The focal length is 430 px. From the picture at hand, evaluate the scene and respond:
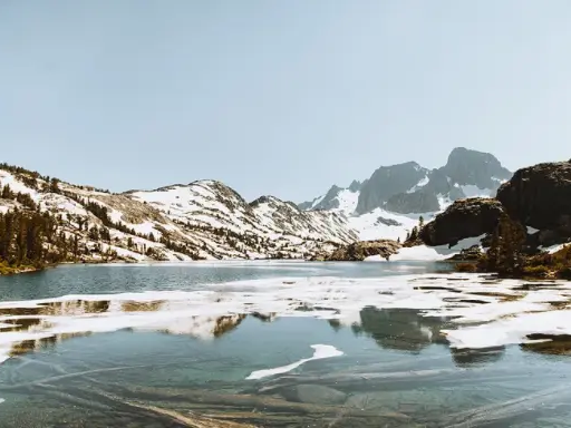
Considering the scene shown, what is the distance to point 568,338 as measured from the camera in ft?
83.8

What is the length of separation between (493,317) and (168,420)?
1099 inches

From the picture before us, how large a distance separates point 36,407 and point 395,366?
48.4 feet

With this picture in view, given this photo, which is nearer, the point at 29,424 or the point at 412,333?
the point at 29,424

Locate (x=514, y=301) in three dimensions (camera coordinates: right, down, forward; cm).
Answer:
(2317, 888, 4244)

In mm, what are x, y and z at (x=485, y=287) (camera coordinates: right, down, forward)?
(29068, 10644, 61171)

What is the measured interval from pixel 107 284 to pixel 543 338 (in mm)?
71163

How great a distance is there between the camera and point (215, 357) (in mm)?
22633

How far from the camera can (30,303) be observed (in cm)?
4727

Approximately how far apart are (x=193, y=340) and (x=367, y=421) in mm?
15949

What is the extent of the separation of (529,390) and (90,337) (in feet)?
81.8

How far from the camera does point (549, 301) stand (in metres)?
41.5

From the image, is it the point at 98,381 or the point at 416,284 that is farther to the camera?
the point at 416,284

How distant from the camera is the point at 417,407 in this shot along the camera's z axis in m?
14.8

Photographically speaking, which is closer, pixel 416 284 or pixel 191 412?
pixel 191 412

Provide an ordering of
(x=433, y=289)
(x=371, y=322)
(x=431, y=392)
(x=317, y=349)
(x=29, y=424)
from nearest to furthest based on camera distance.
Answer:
(x=29, y=424)
(x=431, y=392)
(x=317, y=349)
(x=371, y=322)
(x=433, y=289)

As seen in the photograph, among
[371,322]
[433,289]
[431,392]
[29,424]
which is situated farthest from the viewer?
[433,289]

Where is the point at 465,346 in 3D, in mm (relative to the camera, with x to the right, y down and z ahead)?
(10348, 7603, 24258)

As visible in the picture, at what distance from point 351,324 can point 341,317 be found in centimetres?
382

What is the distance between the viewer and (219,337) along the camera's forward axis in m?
28.0

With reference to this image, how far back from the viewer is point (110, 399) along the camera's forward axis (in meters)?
16.2

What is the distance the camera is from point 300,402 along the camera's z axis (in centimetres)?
1540

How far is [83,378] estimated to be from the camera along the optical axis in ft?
62.5
